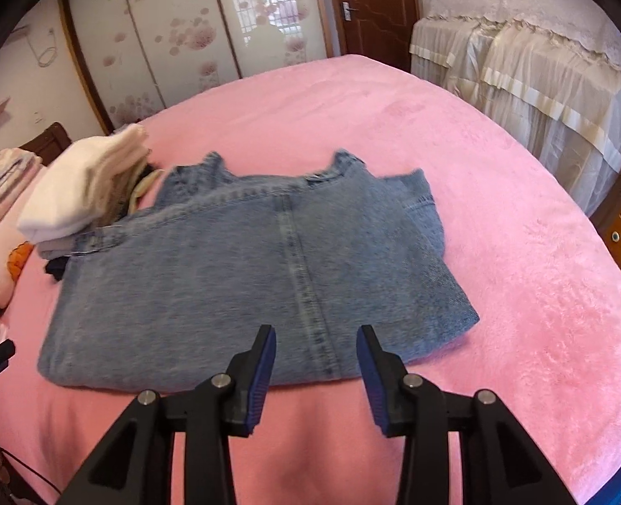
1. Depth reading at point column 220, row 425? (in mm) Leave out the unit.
55
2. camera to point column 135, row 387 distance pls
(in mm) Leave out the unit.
172
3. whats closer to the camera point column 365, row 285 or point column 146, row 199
point column 365, row 285
